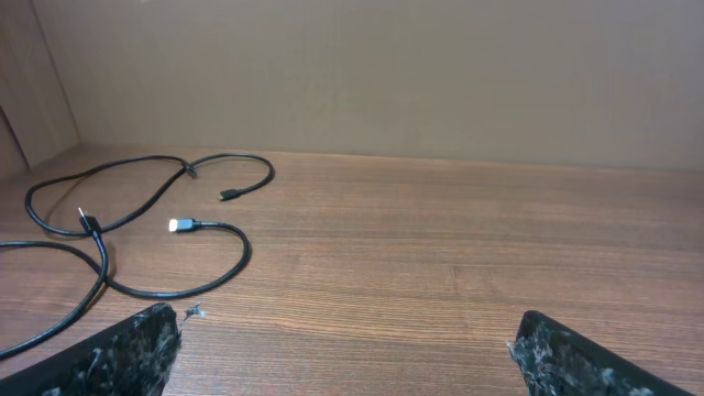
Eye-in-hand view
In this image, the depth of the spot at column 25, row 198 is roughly 0.44 m.
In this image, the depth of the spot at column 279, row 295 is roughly 0.33 m.
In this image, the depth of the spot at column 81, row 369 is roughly 0.06 m.
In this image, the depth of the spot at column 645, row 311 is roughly 0.33 m.
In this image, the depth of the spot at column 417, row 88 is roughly 0.57 m.
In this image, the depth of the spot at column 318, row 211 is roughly 0.46 m.
